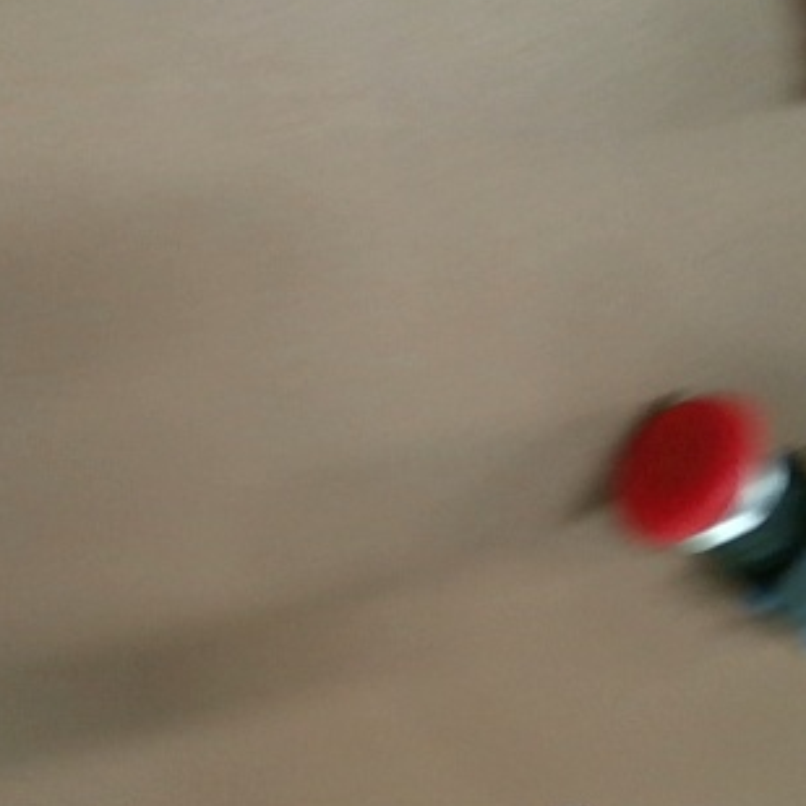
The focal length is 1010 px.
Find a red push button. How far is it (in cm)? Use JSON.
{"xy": [700, 481], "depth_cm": 22.7}
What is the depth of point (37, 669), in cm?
24.9
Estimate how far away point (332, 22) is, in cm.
21.2
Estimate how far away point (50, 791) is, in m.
0.260
